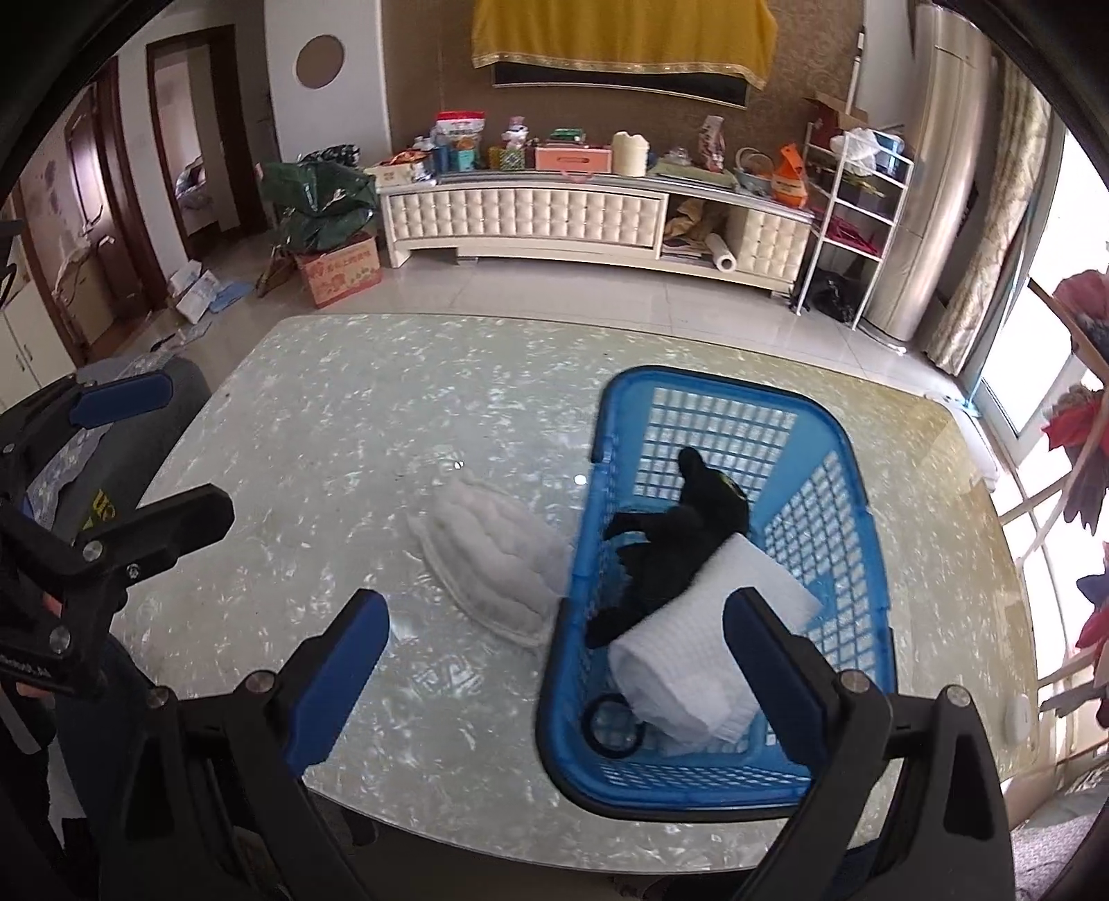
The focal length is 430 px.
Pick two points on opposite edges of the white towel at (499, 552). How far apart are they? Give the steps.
Real size ≈ 9.4 cm
Endpoints: (457, 604), (532, 513)
Size in the image = √((532 − 457)² + (604 − 513)²) = 118 px
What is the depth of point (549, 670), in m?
0.161
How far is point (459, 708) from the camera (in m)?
0.259
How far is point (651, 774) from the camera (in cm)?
18.6
